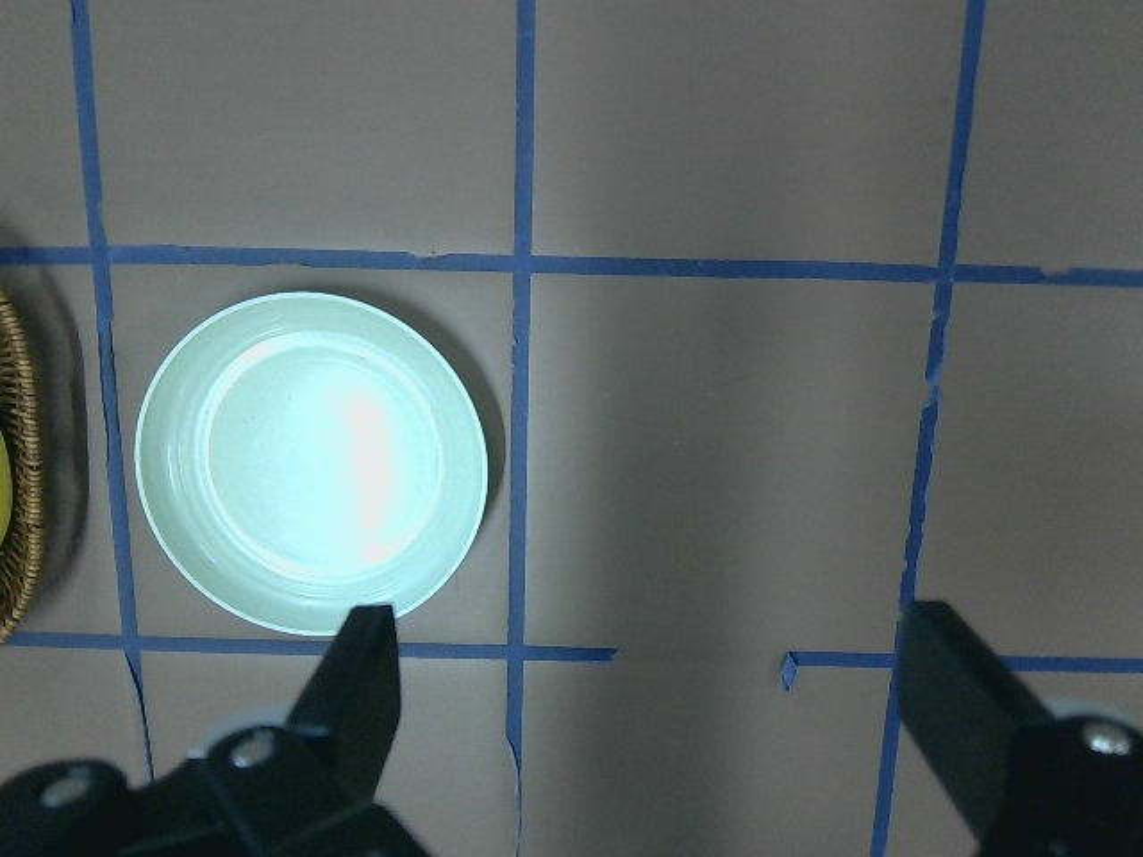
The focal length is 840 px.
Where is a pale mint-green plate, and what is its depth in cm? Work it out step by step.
Position in the image: (311, 456)
Edge pixels: (143, 506), (476, 416)
Size in the image = sqrt((476 - 143)^2 + (506 - 416)^2) = 345 px
Actual size: about 19.9 cm
Depth = focal length * actual size / size in the image = 840 * 19.9 / 345 = 48.5 cm
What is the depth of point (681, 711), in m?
0.53
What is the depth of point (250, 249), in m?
0.47
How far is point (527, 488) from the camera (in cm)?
49.7
